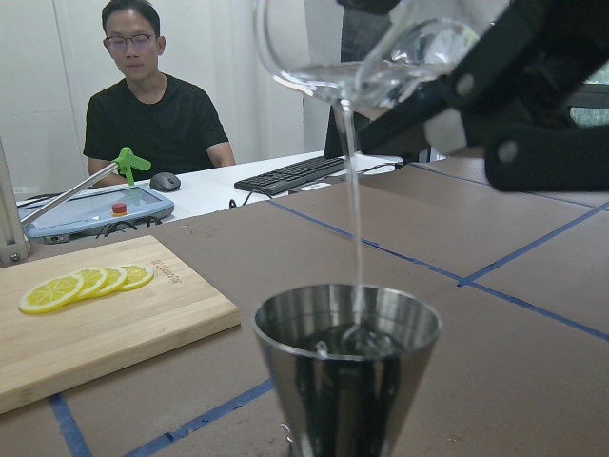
distance to pixel (426, 294) minus distance to pixel (411, 106) (inches): 14.0
